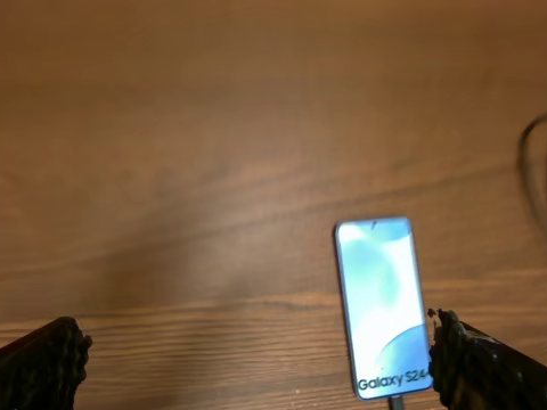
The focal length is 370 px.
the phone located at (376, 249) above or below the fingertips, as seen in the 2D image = Above.
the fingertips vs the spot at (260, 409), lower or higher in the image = Higher.
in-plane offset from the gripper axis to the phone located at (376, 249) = Right by 107mm, down by 117mm.
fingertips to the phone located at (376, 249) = 273mm.
